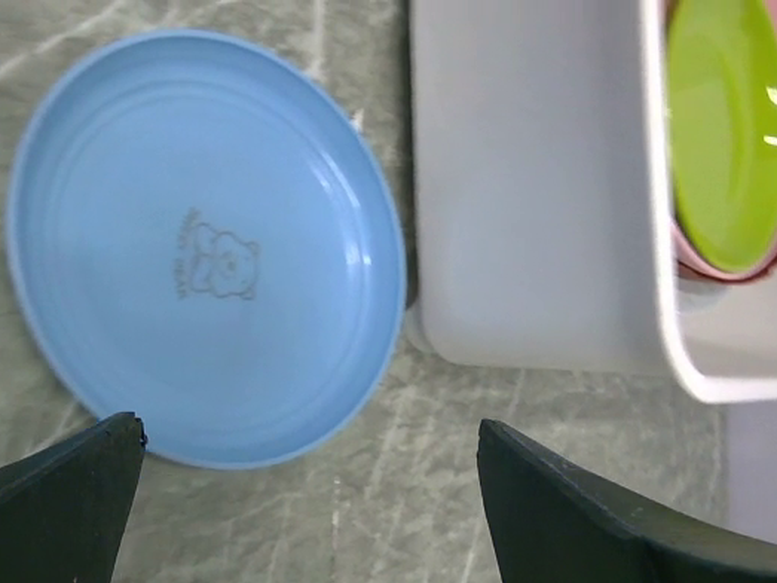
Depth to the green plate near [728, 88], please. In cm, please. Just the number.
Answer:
32.3
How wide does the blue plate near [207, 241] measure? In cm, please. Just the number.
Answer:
19.6
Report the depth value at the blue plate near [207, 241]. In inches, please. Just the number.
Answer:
11.3
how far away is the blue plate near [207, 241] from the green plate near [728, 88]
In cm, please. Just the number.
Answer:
30.2
